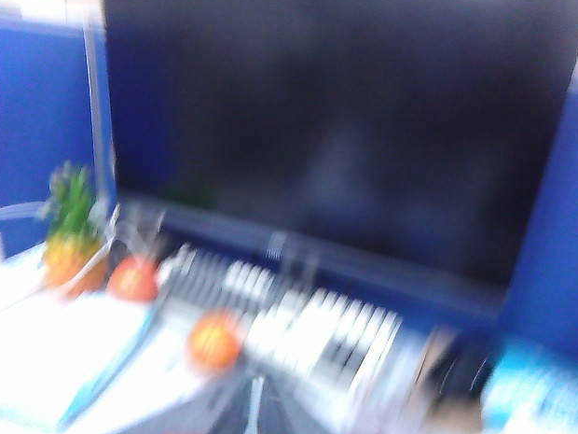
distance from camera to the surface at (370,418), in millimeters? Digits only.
514
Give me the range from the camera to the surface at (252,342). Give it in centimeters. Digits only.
64.1
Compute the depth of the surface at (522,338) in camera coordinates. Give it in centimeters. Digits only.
62.7
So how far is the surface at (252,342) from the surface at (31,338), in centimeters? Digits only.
33.7
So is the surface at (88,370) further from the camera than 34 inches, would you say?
no
